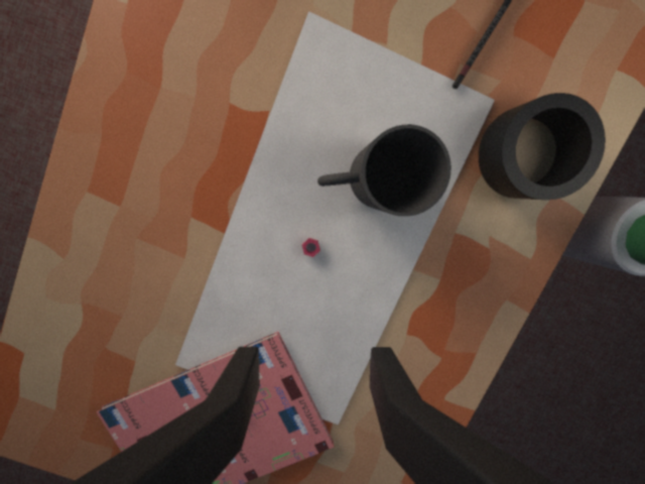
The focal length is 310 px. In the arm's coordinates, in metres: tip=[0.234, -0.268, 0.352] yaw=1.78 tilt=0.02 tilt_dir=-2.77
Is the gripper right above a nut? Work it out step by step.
Nut: at (313, 252)
Where the gripper would land: (316, 237)
Gap right in the image ~ -0.003 m
Gap up in the image ~ -0.016 m
Image right, in the arm's axes = (cos(yaw), sin(yaw)) = (cos(1.78), sin(1.78)) = (-0.208, 0.978)
Image up, in the arm's axes = (-sin(yaw), cos(yaw)) = (-0.978, -0.208)
Move = gap right * image right + gap up * image up = -0.003 * (-0.208, 0.978) + (-0.016) * (-0.978, -0.208) = (0.016, 0.000) m
New position = tip + move = (0.234, -0.268) + (0.016, 0.000) = (0.250, -0.268) m
Distance to move = sqrt(0.016**2 + 0.000**2) = 0.016 m
Lined up (within 0.02 m)? 0.016 < 0.02, so yes
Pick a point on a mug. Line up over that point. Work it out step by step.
Mug: at (398, 171)
Where the gripper would land: (316, 237)
Gap right in the image ~ 0.092 m
Gap up in the image ~ 0.077 m
Image right, in the arm's axes = (cos(yaw), sin(yaw)) = (cos(1.78), sin(1.78)) = (-0.208, 0.978)
Image up, in the arm's axes = (-sin(yaw), cos(yaw)) = (-0.978, -0.208)
Move = gap right * image right + gap up * image up = 0.092 * (-0.208, 0.978) + 0.077 * (-0.978, -0.208) = (-0.094, 0.074) m
New position = tip + move = (0.234, -0.268) + (-0.094, 0.074) = (0.140, -0.194) m
Distance to move = sqrt((-0.094)**2 + 0.074**2) = 0.120 m
Lined up already (within 0.02 m)? 0.120 >= 0.02, so no
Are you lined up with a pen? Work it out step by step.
Pen: at (481, 43)
Where the gripper would land: (316, 237)
Gap right in the image ~ 0.172 m
Gap up in the image ~ 0.209 m
Image right, in the arm's axes = (cos(yaw), sin(yaw)) = (cos(1.78), sin(1.78)) = (-0.208, 0.978)
Image up, in the arm's axes = (-sin(yaw), cos(yaw)) = (-0.978, -0.208)
Move = gap right * image right + gap up * image up = 0.172 * (-0.208, 0.978) + 0.209 * (-0.978, -0.208) = (-0.240, 0.125) m
New position = tip + move = (0.234, -0.268) + (-0.240, 0.125) = (-0.006, -0.143) m
Distance to move = sqrt((-0.240)**2 + 0.125**2) = 0.271 m
Lined up (within 0.02 m)? 0.271 >= 0.02, so no
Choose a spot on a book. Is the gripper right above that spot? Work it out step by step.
Book: at (272, 425)
Where the gripper would land: (316, 237)
Gap right in the image ~ -0.055 m
Gap up in the image ~ -0.239 m
Image right, in the arm's axes = (cos(yaw), sin(yaw)) = (cos(1.78), sin(1.78)) = (-0.208, 0.978)
Image up, in the arm's axes = (-sin(yaw), cos(yaw)) = (-0.978, -0.208)
Move = gap right * image right + gap up * image up = -0.055 * (-0.208, 0.978) + (-0.239) * (-0.978, -0.208) = (0.245, -0.004) m
New position = tip + move = (0.234, -0.268) + (0.245, -0.004) = (0.479, -0.272) m
Distance to move = sqrt(0.245**2 + (-0.004)**2) = 0.245 m
Lined up (within 0.02 m)? 0.245 >= 0.02, so no
